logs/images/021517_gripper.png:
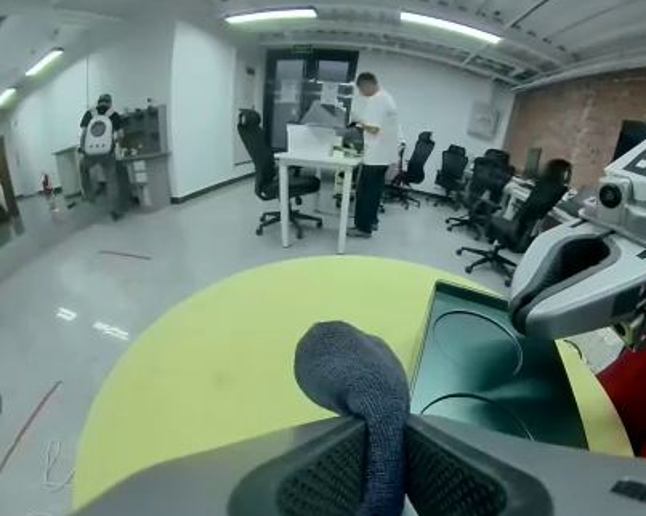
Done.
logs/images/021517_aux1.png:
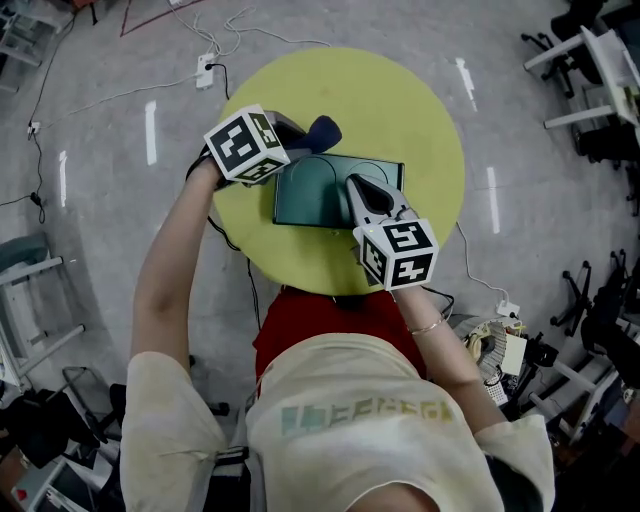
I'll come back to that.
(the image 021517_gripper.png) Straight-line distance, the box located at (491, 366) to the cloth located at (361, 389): 13.3cm.
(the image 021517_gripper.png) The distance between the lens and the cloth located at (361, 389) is 8.6cm.
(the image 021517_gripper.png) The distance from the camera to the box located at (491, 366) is 14.6cm.
